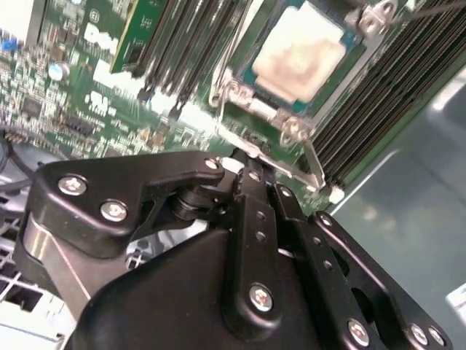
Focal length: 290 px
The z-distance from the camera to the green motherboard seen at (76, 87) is 0.18 m.
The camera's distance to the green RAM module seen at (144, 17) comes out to 0.14 m.
